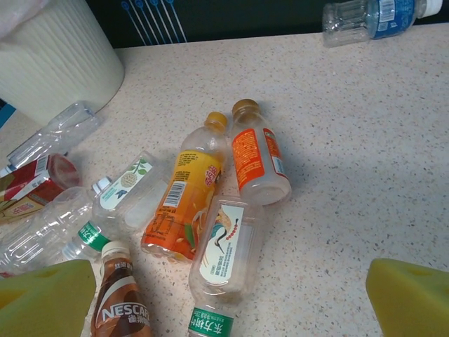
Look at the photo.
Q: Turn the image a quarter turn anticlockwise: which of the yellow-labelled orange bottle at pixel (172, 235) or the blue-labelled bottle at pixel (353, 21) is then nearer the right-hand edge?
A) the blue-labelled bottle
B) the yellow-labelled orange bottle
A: B) the yellow-labelled orange bottle
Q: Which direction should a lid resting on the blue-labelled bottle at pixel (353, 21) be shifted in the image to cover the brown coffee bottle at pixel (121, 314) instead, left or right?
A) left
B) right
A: A) left
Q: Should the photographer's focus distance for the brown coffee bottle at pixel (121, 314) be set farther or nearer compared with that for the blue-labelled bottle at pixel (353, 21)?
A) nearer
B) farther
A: A) nearer
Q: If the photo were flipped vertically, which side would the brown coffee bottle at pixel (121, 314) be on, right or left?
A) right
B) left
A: B) left
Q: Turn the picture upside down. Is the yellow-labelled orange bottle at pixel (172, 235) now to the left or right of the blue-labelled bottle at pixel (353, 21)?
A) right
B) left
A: A) right
